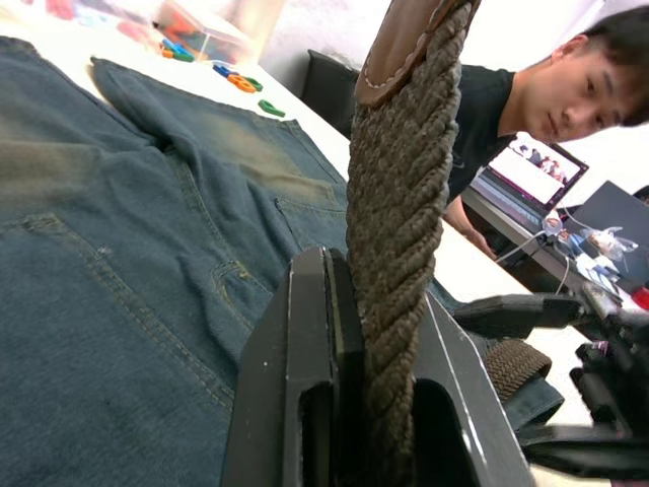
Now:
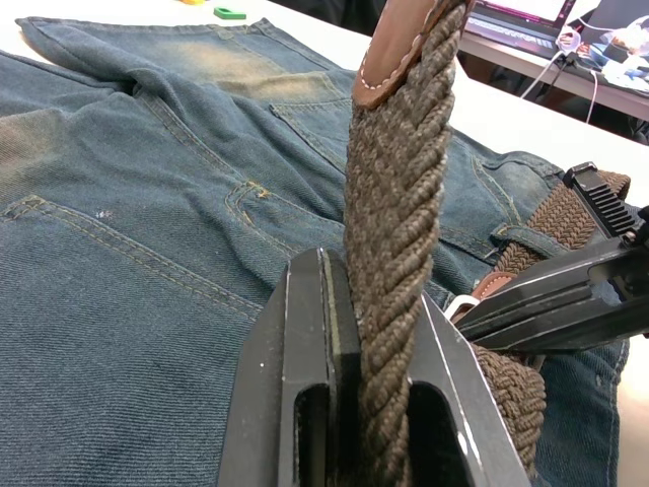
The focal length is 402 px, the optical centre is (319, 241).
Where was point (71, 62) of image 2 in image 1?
[123, 107]
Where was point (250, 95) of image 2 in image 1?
[262, 184]
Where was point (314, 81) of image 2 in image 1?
[320, 189]
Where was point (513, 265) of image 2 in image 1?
hidden
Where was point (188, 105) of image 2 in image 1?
[208, 178]
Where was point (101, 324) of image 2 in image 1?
[71, 349]
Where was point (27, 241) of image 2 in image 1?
[33, 255]
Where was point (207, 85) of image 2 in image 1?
[229, 166]
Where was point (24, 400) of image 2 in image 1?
out of view
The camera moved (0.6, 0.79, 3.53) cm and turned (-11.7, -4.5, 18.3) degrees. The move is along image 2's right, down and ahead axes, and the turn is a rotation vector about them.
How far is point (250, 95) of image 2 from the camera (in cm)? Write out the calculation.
Same point in image 1: (262, 184)
Lens distortion: small
Corrected for the turn = (262, 184) rotated by (11.7, 4.5, -18.3) degrees = (263, 116)
Parallax in y = 116 - 95 = 21 px
Pixels from centre = 116 - 241 = -125 px
Depth = (focal length × move down - pixels from centre × move ahead) / parallax = (402 × 0.79 - (-125) × 3.53) / 21 = (317.58 - (-441.25)) / 21 = 758.83 / 21 = 36.1 cm
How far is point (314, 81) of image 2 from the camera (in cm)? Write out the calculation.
Same point in image 1: (320, 189)
Lens distortion: small
Corrected for the turn = (320, 189) rotated by (11.7, 4.5, -18.3) degrees = (321, 101)
Parallax in y = 101 - 81 = 20 px
Pixels from centre = 101 - 241 = -140 px
Depth = (focal length × move down - pixels from centre × move ahead) / parallax = (402 × 0.79 - (-140) × 3.53) / 20 = (317.58 - (-494.2)) / 20 = 811.78 / 20 = 40.6 cm
